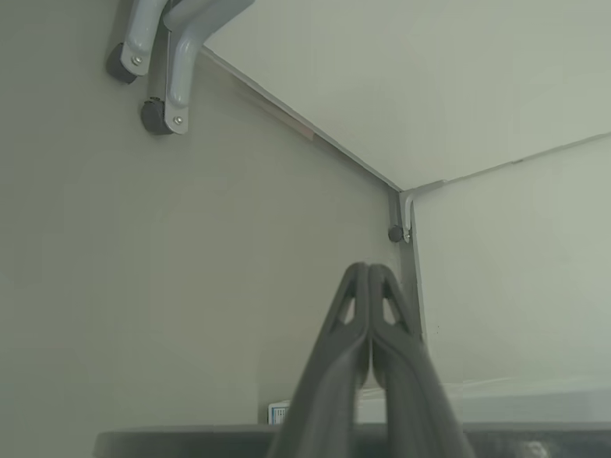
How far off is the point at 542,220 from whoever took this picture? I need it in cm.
The distance from the camera to the point at 542,220 is 86.9cm.
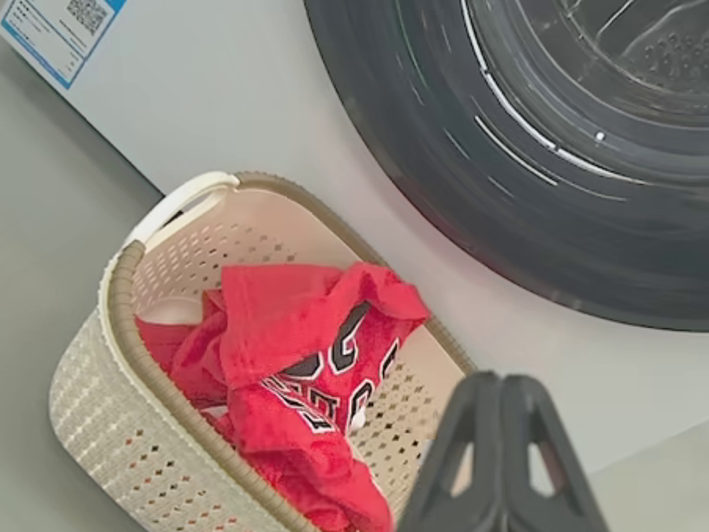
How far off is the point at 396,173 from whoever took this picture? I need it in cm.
The distance from the camera to the point at 396,173 is 51.3cm.
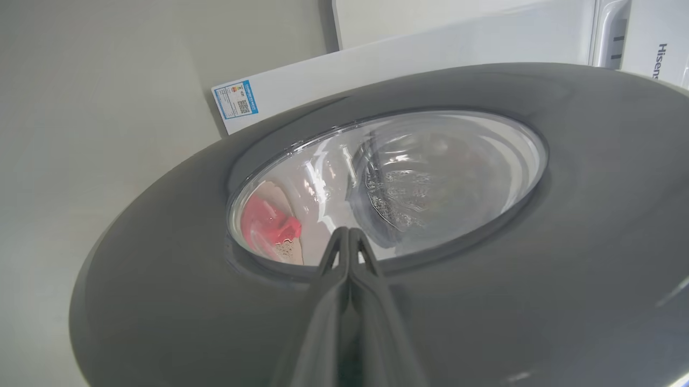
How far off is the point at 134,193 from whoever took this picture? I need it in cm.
The distance from the camera to the point at 134,193 is 43.3cm.
